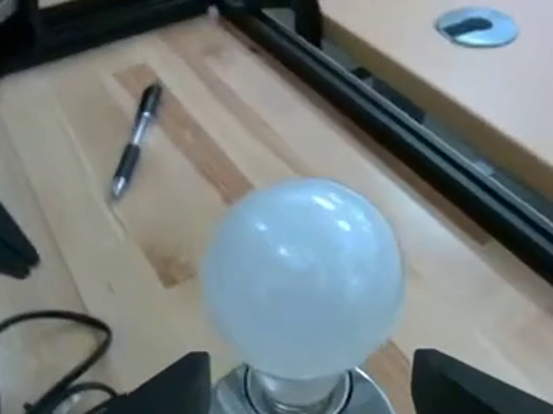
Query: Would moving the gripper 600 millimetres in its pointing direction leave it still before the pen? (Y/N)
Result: N
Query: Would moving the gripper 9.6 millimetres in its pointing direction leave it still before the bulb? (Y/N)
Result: Y
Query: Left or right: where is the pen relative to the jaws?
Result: left
